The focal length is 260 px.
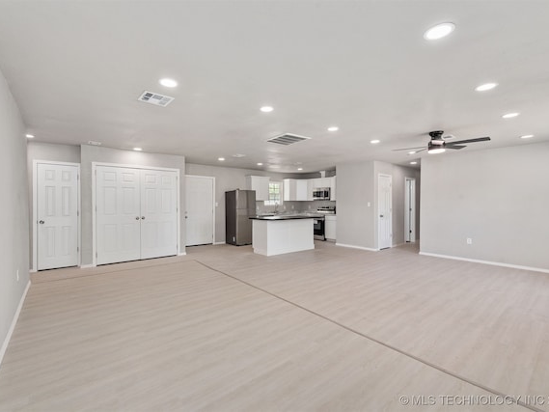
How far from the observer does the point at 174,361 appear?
7.45ft

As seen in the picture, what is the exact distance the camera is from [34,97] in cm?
298

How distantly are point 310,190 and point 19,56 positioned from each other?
8.89 m

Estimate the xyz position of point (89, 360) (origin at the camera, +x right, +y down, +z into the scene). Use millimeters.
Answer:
(-1625, 1352, 2266)

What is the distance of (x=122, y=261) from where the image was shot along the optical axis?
19.3 ft

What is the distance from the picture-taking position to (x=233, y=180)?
29.9 ft

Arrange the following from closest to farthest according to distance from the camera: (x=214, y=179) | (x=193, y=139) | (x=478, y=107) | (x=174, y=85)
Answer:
(x=174, y=85) < (x=478, y=107) < (x=193, y=139) < (x=214, y=179)

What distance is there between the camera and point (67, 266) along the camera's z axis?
538 cm

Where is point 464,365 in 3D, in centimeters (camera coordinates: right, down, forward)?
(162, 135, 229)

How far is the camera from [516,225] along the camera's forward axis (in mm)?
5622

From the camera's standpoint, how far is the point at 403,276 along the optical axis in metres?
4.94

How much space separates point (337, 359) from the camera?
2.33 meters

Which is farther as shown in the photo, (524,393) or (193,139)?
(193,139)

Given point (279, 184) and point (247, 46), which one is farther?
point (279, 184)

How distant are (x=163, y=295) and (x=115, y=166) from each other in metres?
3.47

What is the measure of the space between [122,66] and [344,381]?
3.20 metres

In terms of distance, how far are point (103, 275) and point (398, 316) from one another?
498cm

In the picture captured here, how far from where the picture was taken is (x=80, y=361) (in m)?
2.25

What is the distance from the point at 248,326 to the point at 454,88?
3344 millimetres

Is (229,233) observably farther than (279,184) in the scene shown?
No

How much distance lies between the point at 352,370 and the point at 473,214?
5.72 meters

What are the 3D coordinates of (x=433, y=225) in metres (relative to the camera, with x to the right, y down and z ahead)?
(4.04, 0.49, 6.83)

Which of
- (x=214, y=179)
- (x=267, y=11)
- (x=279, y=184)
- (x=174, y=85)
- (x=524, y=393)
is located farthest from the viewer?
(x=279, y=184)
